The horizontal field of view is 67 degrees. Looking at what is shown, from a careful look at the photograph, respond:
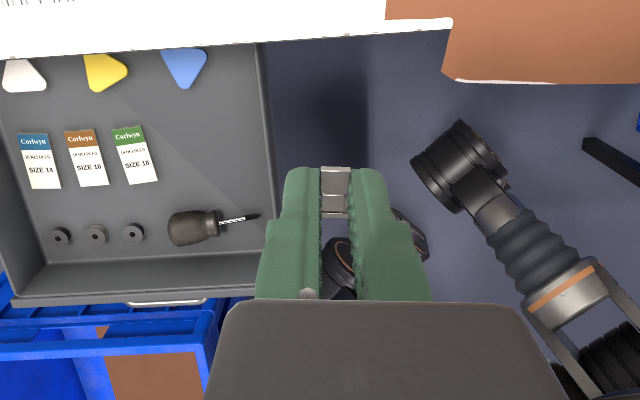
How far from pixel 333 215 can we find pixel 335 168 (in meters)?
0.025

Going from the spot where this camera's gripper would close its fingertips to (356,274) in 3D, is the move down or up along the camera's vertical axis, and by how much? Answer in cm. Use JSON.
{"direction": "down", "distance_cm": 2.3}

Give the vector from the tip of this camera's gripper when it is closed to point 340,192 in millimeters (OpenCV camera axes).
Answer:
(2, 1, -2)

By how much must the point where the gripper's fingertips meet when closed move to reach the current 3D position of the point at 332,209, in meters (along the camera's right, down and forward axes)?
(0.000, 0.007, 0.007)

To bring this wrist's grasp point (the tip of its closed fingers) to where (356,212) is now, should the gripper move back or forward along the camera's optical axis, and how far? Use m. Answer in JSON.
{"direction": "back", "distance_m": 0.032}

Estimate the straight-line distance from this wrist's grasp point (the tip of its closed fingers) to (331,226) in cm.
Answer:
107.8

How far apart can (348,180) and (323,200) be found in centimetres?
1.4

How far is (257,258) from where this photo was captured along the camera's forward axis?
0.516 metres

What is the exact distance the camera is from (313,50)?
1.059 m

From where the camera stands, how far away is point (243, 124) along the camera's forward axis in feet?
1.530

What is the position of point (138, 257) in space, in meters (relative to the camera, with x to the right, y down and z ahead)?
(-0.200, 0.063, 0.529)

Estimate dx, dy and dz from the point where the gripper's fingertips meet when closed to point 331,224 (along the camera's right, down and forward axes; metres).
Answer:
(0.025, 0.067, 1.073)

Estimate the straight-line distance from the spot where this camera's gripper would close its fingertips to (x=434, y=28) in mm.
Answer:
211

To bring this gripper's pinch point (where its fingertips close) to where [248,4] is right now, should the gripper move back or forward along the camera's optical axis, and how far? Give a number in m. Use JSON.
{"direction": "forward", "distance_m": 0.156}

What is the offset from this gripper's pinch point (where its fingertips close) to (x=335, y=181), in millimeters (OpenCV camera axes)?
(0, -3, -7)

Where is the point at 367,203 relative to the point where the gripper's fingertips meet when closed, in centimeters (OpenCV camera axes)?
(0.9, 0.5, -2.8)

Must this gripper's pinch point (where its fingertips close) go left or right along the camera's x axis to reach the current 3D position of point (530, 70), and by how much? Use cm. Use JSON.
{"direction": "right", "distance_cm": 15.0}

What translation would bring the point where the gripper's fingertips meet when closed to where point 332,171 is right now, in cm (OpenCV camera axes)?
(-0.1, -0.6, -1.1)

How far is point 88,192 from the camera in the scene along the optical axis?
49.7 centimetres
